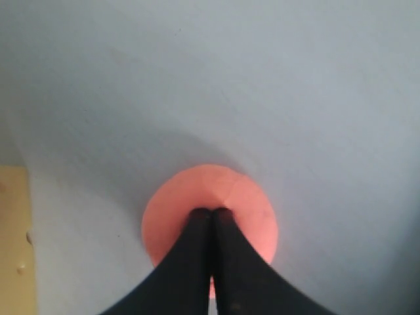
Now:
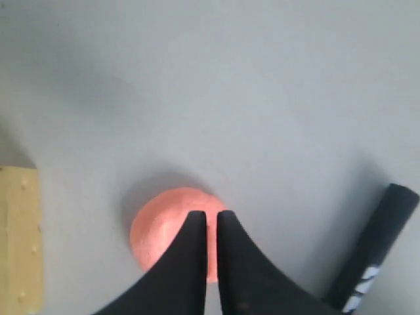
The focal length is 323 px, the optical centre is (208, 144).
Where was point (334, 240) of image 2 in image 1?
out of view
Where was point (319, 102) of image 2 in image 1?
[407, 31]
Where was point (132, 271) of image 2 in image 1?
hidden
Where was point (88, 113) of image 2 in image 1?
[70, 73]
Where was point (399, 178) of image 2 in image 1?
out of view
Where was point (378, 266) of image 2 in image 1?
out of view
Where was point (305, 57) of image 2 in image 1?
out of view
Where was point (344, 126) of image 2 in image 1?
out of view
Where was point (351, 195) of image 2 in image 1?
out of view
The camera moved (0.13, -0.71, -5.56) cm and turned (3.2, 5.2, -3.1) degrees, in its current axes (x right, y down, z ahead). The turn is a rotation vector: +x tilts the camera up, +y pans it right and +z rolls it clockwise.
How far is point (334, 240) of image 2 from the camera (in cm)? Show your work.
Same point in image 1: out of view, so can't triangulate
Estimated depth ≈ 17.3 cm
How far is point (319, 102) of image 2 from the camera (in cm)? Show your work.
Same point in image 1: (407, 31)
Lens distortion: small
Without the rotation = (407, 31) rotated by (-3.2, -5.2, 3.1) degrees = (371, 65)
Shift in x = 371 - 319 = 52 px
Pixels from centre = 371 - 208 = 163 px
Depth = (focal length × move right - pixels from centre × move ahead) / shift = (323 × 0.13 - 163 × (-5.56)) / 52 = (41.99 - (-906.28)) / 52 = 948.27 / 52 = 18.2 cm
